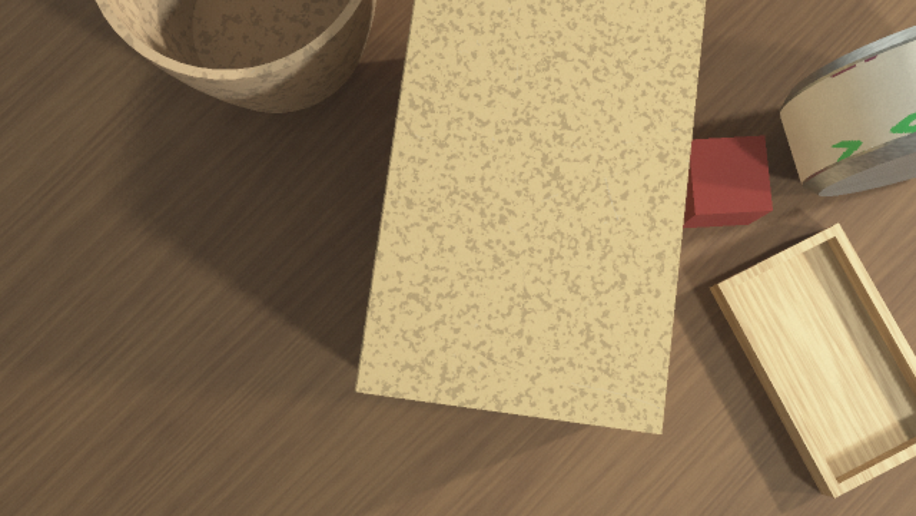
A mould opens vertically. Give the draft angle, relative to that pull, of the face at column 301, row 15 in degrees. 90
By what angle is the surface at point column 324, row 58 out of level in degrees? 85
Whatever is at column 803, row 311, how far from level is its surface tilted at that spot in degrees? 0
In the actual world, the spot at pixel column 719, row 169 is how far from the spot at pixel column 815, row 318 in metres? 0.067
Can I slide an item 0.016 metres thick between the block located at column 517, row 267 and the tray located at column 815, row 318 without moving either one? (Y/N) Y
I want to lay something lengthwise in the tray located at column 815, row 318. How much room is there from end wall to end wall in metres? 0.075
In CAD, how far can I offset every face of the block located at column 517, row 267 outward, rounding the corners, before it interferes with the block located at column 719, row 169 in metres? 0.013
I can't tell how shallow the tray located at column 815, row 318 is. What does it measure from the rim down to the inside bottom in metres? 0.008
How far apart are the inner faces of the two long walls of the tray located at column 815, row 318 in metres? 0.042
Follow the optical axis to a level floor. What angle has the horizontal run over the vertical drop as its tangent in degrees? 8
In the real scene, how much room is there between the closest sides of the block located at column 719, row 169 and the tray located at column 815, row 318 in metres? 0.014
